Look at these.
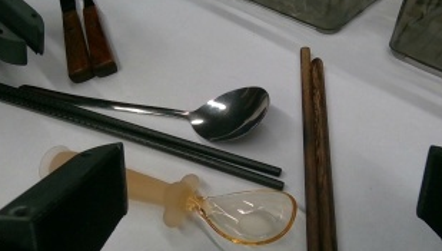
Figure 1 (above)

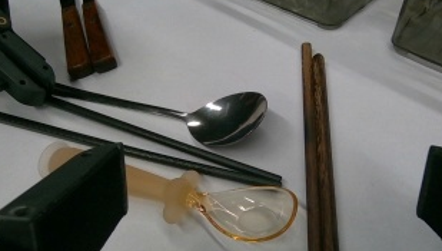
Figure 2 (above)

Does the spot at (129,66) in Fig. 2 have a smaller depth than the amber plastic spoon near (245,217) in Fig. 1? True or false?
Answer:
false
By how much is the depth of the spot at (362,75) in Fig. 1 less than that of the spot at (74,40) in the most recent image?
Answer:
55 mm
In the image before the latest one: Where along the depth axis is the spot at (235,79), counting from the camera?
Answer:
203 mm
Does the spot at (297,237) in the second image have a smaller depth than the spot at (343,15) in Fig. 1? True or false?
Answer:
true
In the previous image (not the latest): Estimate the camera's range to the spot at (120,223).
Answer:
150 mm
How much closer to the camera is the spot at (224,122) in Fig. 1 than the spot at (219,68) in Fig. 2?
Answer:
48 mm
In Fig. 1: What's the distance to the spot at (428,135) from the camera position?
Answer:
153 mm
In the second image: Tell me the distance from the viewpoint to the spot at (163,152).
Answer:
171 mm
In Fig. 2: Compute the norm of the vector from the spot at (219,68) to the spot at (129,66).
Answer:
66 mm
